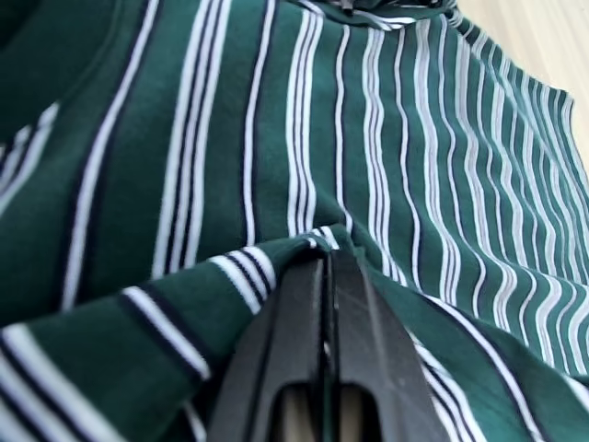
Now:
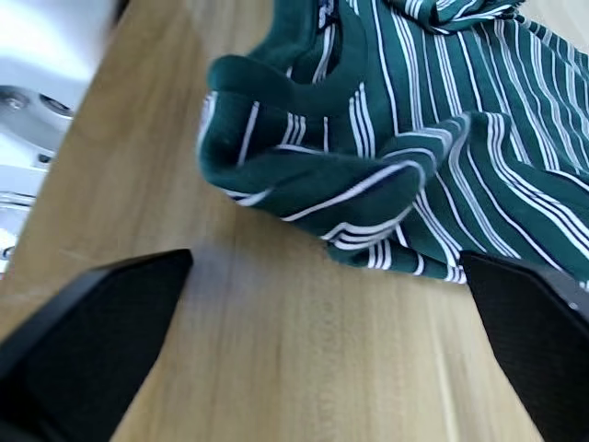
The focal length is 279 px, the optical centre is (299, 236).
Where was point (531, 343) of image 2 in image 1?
on the gripper
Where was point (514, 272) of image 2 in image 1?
on the gripper
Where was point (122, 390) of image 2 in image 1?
on the gripper
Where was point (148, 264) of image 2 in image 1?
on the gripper
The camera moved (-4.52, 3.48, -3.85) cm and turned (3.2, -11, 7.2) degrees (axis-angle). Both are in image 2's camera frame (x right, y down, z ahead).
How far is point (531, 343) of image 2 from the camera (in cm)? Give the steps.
Same point in image 1: it moves with the camera, so can't triangulate
Depth by eye ≈ 6.4 cm
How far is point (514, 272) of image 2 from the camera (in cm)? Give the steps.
Same point in image 1: it moves with the camera, so can't triangulate
Depth by eye ≈ 7.0 cm
